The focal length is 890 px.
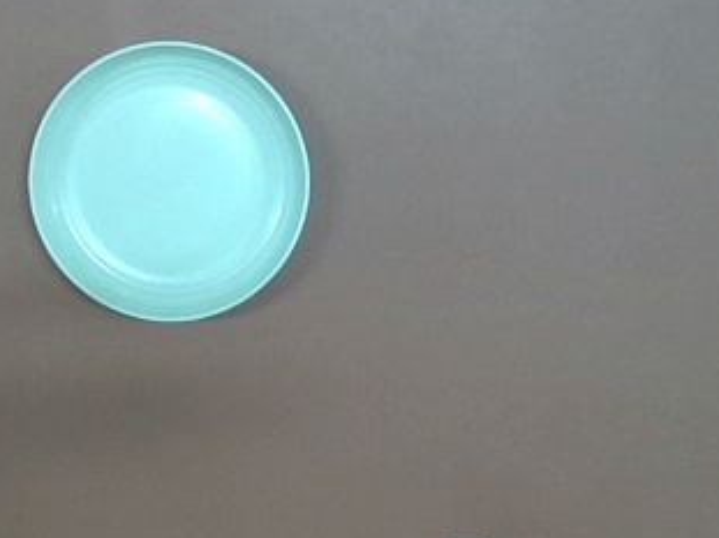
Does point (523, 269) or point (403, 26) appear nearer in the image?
point (403, 26)

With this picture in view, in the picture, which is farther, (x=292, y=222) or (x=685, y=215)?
(x=685, y=215)

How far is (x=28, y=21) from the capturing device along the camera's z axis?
606 millimetres

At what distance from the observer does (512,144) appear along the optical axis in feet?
2.174

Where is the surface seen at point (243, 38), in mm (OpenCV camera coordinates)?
(-83, -165, 626)

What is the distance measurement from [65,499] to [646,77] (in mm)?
535

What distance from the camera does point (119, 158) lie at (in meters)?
0.623

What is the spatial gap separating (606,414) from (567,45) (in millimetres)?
279

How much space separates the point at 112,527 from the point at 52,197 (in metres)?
0.261

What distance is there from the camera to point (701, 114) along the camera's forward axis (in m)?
0.675

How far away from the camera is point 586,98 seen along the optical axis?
2.175 feet

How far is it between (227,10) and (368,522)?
0.401 m

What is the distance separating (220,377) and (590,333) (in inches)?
10.98

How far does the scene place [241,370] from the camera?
669 millimetres

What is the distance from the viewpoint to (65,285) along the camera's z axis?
0.642 meters

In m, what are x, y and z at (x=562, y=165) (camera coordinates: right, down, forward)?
(0.146, -0.076, 0.670)

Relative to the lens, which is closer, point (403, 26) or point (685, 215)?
point (403, 26)

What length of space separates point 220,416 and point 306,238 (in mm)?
150

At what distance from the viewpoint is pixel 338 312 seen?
66.9 cm

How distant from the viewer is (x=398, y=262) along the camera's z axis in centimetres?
66.8

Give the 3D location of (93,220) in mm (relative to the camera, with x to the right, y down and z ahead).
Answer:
(-193, -35, 629)
